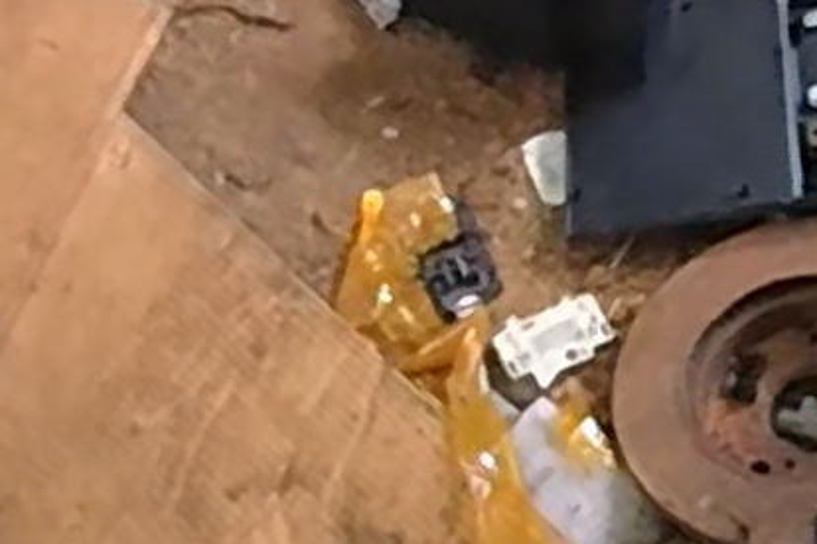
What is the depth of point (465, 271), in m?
0.995
